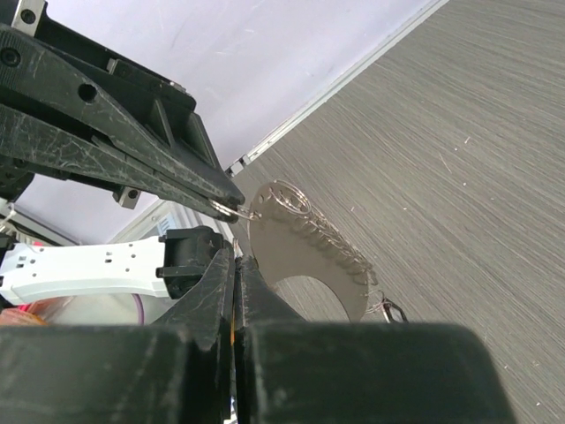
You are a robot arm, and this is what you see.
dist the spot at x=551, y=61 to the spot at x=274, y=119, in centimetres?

44 cm

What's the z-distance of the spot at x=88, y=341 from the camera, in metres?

0.03 m

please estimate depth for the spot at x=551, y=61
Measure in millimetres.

517 mm

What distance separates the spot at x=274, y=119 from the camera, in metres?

0.77 m

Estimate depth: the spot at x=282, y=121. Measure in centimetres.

76 cm

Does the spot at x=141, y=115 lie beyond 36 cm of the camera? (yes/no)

no

